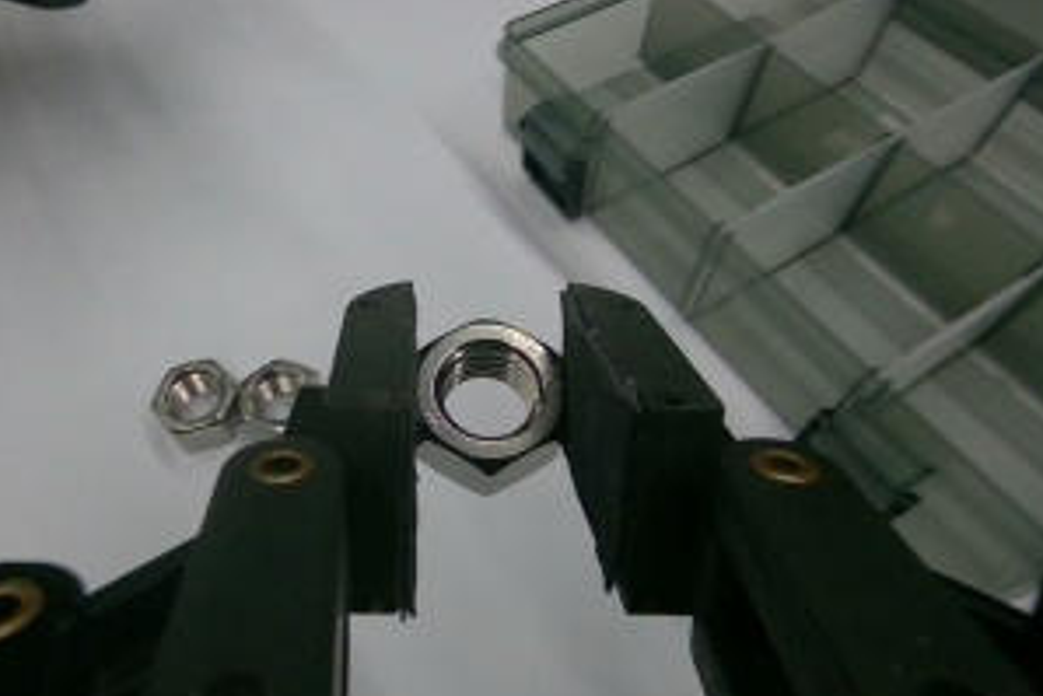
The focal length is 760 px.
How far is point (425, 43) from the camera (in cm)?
29.9
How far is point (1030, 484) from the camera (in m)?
0.190
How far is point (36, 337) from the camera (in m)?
0.226
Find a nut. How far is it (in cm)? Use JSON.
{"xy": [194, 403], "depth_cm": 20.4}
